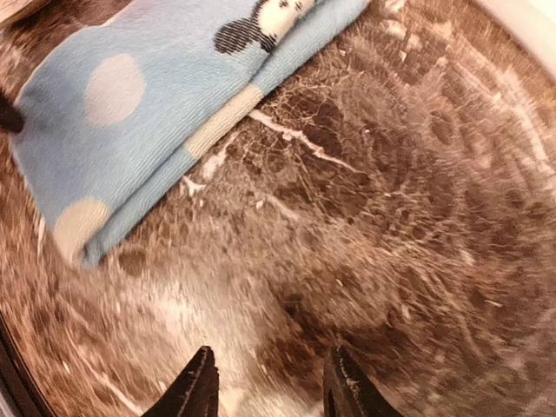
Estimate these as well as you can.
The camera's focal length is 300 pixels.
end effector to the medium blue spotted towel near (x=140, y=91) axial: 9 centimetres
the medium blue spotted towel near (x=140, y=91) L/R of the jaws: left
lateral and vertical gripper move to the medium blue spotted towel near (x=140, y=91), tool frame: 7 centimetres left and 8 centimetres up
